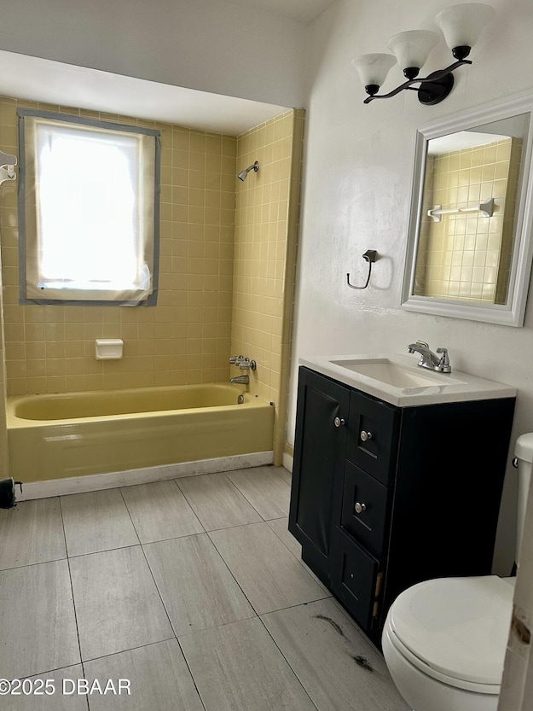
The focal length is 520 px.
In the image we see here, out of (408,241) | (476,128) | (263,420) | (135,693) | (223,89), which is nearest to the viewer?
(135,693)

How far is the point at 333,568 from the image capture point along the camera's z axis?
6.62 feet

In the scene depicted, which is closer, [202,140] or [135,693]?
[135,693]

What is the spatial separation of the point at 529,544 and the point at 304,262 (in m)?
2.82

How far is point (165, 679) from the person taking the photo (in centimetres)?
167

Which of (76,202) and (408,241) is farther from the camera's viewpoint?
(76,202)

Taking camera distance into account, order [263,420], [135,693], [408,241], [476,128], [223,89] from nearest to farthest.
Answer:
1. [135,693]
2. [476,128]
3. [408,241]
4. [223,89]
5. [263,420]

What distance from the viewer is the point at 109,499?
287 cm

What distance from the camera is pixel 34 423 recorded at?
2844 millimetres

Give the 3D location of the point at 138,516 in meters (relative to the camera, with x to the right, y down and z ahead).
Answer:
(-0.66, 0.83, 2.70)

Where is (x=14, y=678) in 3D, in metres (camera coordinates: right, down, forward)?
(-0.80, 1.02, 1.64)

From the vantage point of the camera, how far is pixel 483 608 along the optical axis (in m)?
1.40

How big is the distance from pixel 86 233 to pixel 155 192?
55cm

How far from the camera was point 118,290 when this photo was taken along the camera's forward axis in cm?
361

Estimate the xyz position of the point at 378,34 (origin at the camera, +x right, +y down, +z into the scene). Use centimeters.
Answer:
(53, -152, 247)

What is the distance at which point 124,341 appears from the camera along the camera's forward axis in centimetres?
371

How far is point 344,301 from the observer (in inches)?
110

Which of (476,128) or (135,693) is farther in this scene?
(476,128)

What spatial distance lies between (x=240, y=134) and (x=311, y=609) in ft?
10.3

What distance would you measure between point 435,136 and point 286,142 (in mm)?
1254

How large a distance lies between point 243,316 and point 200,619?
2293 millimetres

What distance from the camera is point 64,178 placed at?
3337mm

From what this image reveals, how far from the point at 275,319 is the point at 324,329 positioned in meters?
0.49
